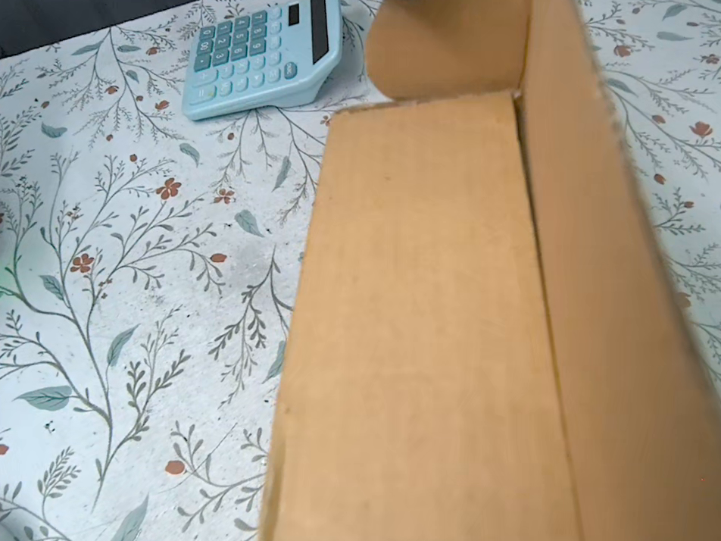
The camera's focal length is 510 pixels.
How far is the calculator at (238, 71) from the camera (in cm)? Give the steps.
Real size ≈ 14.4 cm
Edges: (183, 96), (340, 28)
Size in the image = √((340 - 183)² + (96 - 28)²) = 171 px
Depth = focal length × real size / size in the image = 510 × 14.4 / 171 = 42.9 cm
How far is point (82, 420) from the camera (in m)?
0.299
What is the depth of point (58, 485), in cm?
28.0
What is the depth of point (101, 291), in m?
0.346
